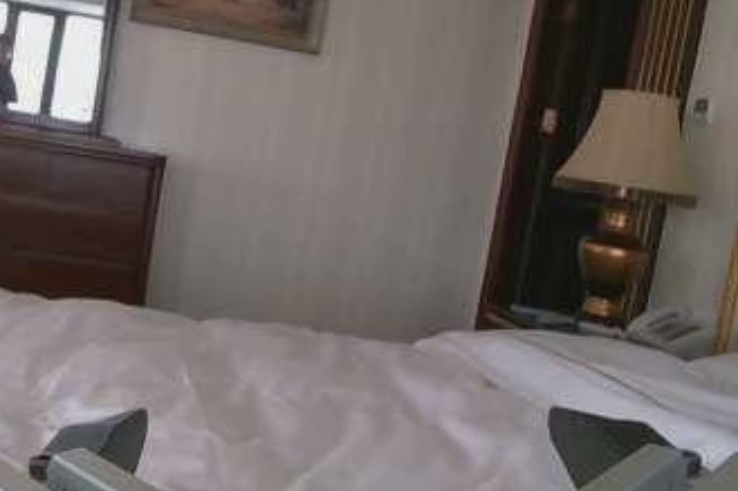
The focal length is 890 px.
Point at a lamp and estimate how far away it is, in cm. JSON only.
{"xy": [629, 162], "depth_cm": 260.0}
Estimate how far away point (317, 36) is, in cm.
371.9
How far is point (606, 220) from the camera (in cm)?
276.3
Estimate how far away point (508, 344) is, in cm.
175.7
